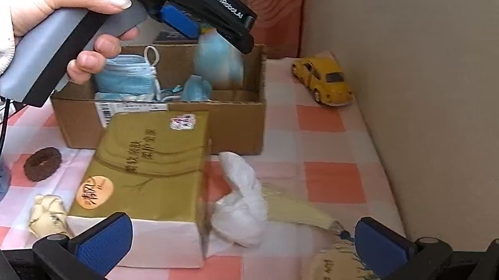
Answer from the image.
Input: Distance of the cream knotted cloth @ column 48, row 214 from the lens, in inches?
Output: roughly 9.8 in
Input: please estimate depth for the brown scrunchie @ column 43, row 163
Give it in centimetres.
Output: roughly 32.4 cm
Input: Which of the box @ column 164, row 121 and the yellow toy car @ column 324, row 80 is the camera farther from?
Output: the yellow toy car
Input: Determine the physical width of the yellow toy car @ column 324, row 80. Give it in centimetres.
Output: roughly 5.3 cm
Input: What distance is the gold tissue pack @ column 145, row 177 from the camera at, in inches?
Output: roughly 9.6 in
